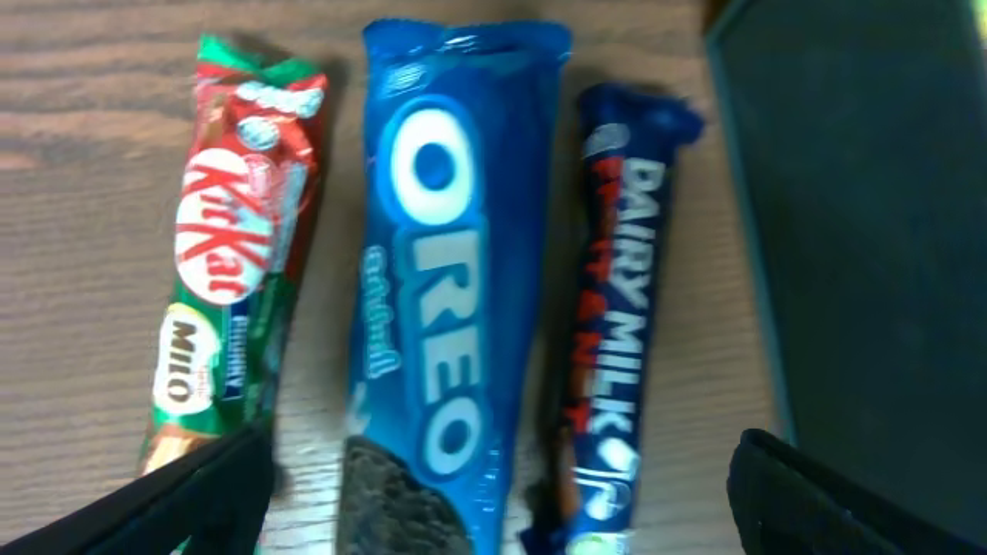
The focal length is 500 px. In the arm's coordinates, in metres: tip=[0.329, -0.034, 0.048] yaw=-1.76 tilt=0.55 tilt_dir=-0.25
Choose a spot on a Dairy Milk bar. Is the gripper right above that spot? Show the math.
Dairy Milk bar: at (626, 309)
Spot straight below the gripper: (489, 429)
Gap right in the image ≈ 0.036 m
Gap up in the image ≈ 0.029 m
Image right, in the arm's axes = (cos(yaw), sin(yaw)) = (cos(-1.76), sin(-1.76)) = (-0.188, -0.982)
Image up, in the arm's axes = (-sin(yaw), cos(yaw)) = (0.982, -0.188)
Move = gap right × image right + gap up × image up = 0.036 × (-0.188, -0.982) + 0.029 × (0.982, -0.188) = (0.022, -0.041) m
New position = tip + move = (0.329, -0.034) + (0.022, -0.041) = (0.351, -0.075) m
Length of the move = √(0.022² + (-0.041)²) = 0.047 m
Lined up (within 0.02 m)? 0.047 ≥ 0.02, so no
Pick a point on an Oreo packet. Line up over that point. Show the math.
Oreo packet: at (448, 309)
Spot straight below the gripper: (489, 429)
Gap right in the image ≈ -0.009 m
Gap up in the image ≈ 0.028 m
Image right, in the arm's axes = (cos(yaw), sin(yaw)) = (cos(-1.76), sin(-1.76)) = (-0.188, -0.982)
Image up, in the arm's axes = (-sin(yaw), cos(yaw)) = (0.982, -0.188)
Move = gap right × image right + gap up × image up = -0.009 × (-0.188, -0.982) + 0.028 × (0.982, -0.188) = (0.029, 0.004) m
New position = tip + move = (0.329, -0.034) + (0.029, 0.004) = (0.358, -0.030) m
Length of the move = √(0.029² + 0.004²) = 0.029 m
Lined up already (within 0.02 m)? 0.029 ≥ 0.02, so no
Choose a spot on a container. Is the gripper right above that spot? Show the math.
Container: at (864, 233)
Spot straight below the gripper: (489, 429)
Gap right in the image ≈ 0.085 m
Gap up in the image ≈ 0.046 m
Image right, in the arm's axes = (cos(yaw), sin(yaw)) = (cos(-1.76), sin(-1.76)) = (-0.188, -0.982)
Image up, in the arm's axes = (-sin(yaw), cos(yaw)) = (0.982, -0.188)
Move = gap right × image right + gap up × image up = 0.085 × (-0.188, -0.982) + 0.046 × (0.982, -0.188) = (0.029, -0.092) m
New position = tip + move = (0.329, -0.034) + (0.029, -0.092) = (0.358, -0.126) m
Length of the move = √(0.029² + (-0.092)²) = 0.096 m
Lined up (within 0.02 m)? 0.096 ≥ 0.02, so no
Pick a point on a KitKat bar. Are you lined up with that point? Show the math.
KitKat bar: at (230, 262)
Spot straight below the gripper: (489, 429)
Gap right in the image ≈ -0.068 m
Gap up in the image ≈ 0.039 m
Image right, in the arm's axes = (cos(yaw), sin(yaw)) = (cos(-1.76), sin(-1.76)) = (-0.188, -0.982)
Image up, in the arm's axes = (-sin(yaw), cos(yaw)) = (0.982, -0.188)
Move = gap right × image right + gap up × image up = -0.068 × (-0.188, -0.982) + 0.039 × (0.982, -0.188) = (0.051, 0.059) m
New position = tip + move = (0.329, -0.034) + (0.051, 0.059) = (0.380, 0.025) m
Length of the move = √(0.051² + 0.059²) = 0.078 m
Lined up (within 0.02 m)? 0.078 ≥ 0.02, so no
